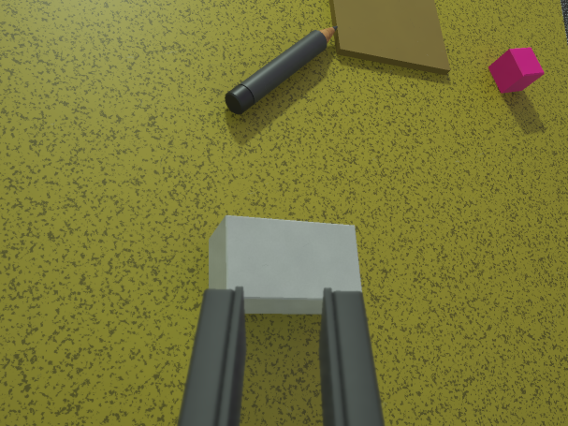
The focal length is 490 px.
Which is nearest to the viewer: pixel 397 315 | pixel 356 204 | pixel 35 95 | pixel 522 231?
pixel 35 95

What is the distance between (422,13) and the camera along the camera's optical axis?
0.426m

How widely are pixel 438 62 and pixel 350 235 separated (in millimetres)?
214

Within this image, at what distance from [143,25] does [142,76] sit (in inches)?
1.57

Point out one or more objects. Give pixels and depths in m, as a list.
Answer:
- box (283, 262): 0.256 m
- tile (389, 29): 0.404 m
- block (516, 69): 0.417 m
- marker (277, 70): 0.334 m

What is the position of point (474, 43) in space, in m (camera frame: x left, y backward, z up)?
(-0.174, -0.448, 0.154)

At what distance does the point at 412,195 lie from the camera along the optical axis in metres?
0.358

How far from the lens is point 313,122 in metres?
0.350

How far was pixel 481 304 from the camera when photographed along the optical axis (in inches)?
13.56

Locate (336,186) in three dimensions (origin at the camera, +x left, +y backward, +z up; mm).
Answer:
(-36, -337, 18)

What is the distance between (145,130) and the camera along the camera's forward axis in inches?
11.88

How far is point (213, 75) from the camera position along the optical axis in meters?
0.334

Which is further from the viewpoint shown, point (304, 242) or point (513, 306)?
point (513, 306)

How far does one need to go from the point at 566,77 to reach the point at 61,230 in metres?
0.473

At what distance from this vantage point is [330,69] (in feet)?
1.227

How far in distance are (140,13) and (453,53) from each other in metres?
0.264

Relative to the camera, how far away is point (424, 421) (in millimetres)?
297

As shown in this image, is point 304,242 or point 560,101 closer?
point 304,242
